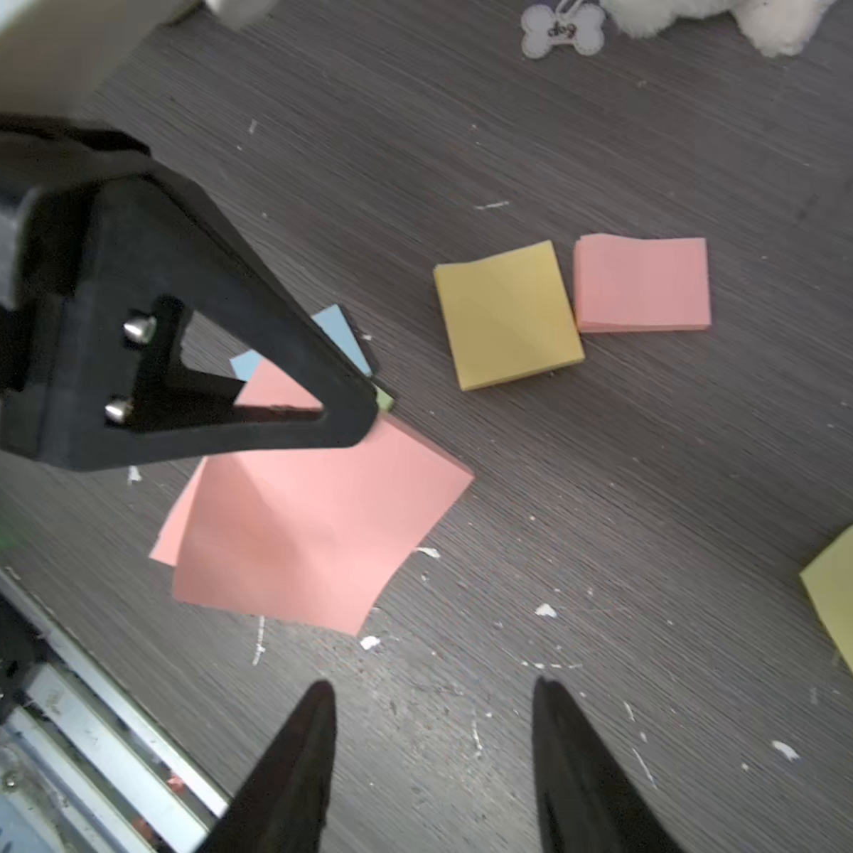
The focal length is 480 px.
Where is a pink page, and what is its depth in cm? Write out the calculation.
Pixel: (640, 282)
Opposite edges: (574, 284), (708, 281)
Size in pixels = sqrt((708 - 574)^2 + (284 - 281)^2) = 134 px
Real size ≈ 7.8 cm
Depth = focal length * real size / size in pixels = 480 * 7.8 / 134 = 27.9 cm
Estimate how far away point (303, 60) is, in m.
0.35
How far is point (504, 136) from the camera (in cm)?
32.0
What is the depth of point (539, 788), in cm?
9.1
